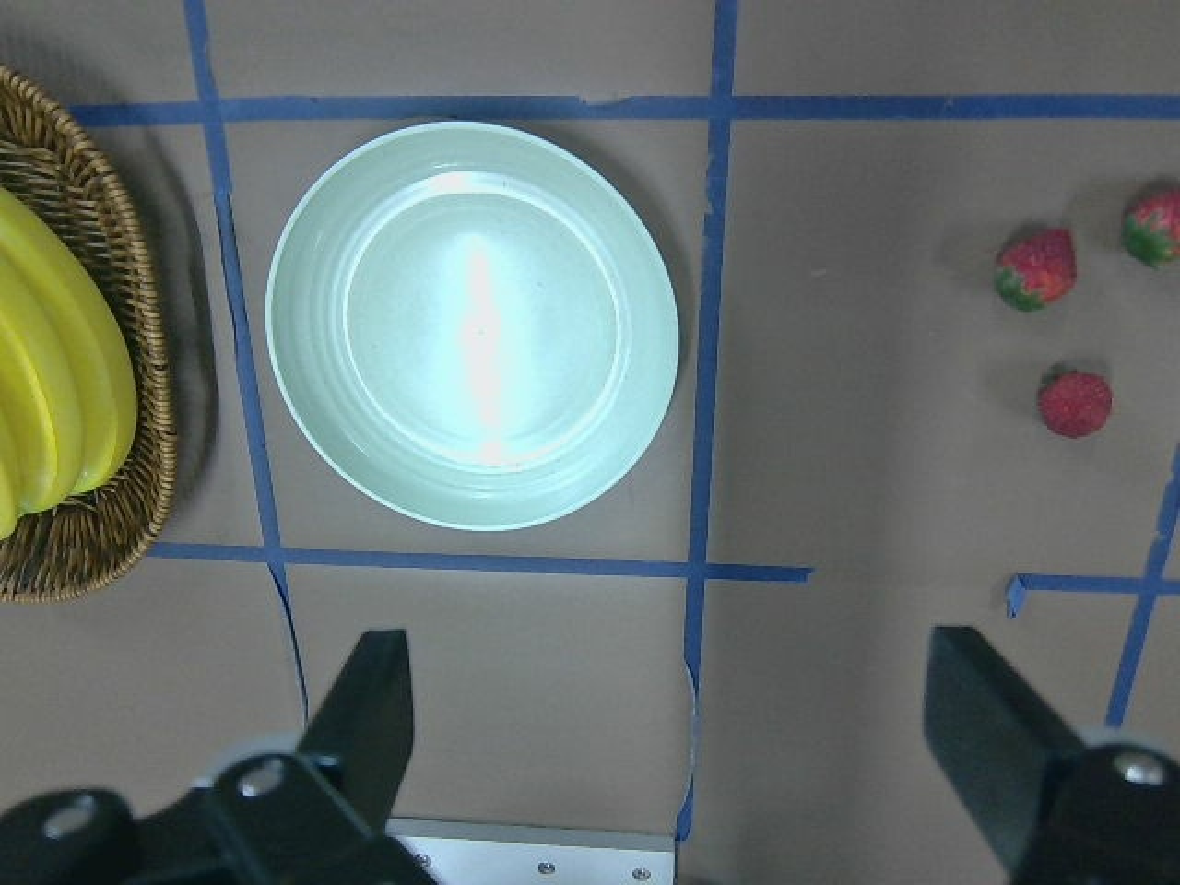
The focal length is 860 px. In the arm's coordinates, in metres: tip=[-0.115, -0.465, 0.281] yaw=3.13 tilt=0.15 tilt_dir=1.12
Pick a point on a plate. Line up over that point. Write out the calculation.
Plate: pixel (472, 332)
Where the gripper would land: (674, 338)
Offset right in the picture ≈ -0.099 m
Offset up in the picture ≈ 0.000 m
Picture right, in the arm's axes = (cos(yaw), sin(yaw)) = (cos(3.13), sin(3.13)) = (-1.000, 0.012)
Picture up, in the arm's axes = (-sin(yaw), cos(yaw)) = (-0.012, -1.000)
Move = offset right × picture right + offset up × picture up = -0.099 × (-1.000, 0.012) + 0.000 × (-0.012, -1.000) = (0.099, -0.001) m
Target = tip + move = (-0.115, -0.465) + (0.099, -0.001) = (-0.016, -0.466) m
Distance to move = √(0.099² + (-0.001)²) = 0.099 m
Lined up to begin with (within 0.02 m)? 0.099 ≥ 0.02, so no
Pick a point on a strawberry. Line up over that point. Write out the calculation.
Strawberry: pixel (1035, 268)
Where the gripper would land: (674, 338)
Offset right in the picture ≈ 0.157 m
Offset up in the picture ≈ 0.032 m
Picture right, in the arm's axes = (cos(yaw), sin(yaw)) = (cos(3.13), sin(3.13)) = (-1.000, 0.012)
Picture up, in the arm's axes = (-sin(yaw), cos(yaw)) = (-0.012, -1.000)
Move = offset right × picture right + offset up × picture up = 0.157 × (-1.000, 0.012) + 0.032 × (-0.012, -1.000) = (-0.157, -0.030) m
Target = tip + move = (-0.115, -0.465) + (-0.157, -0.030) = (-0.272, -0.495) m
Distance to move = √((-0.157)² + (-0.030)²) = 0.160 m
Lined up to begin with (within 0.02 m)? 0.160 ≥ 0.02, so no
